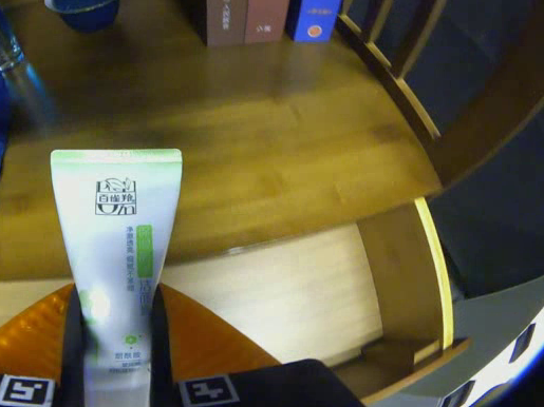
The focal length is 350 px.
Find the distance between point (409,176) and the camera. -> Maybe 26.0 centimetres.
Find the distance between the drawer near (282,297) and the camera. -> Maybe 32.4 centimetres.
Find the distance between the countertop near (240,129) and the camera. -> Maybe 24.6 centimetres.
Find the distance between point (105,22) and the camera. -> Maybe 25.1 centimetres.
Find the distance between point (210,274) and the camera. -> Maybe 31.5 centimetres.
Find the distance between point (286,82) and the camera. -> Maybe 27.3 centimetres.
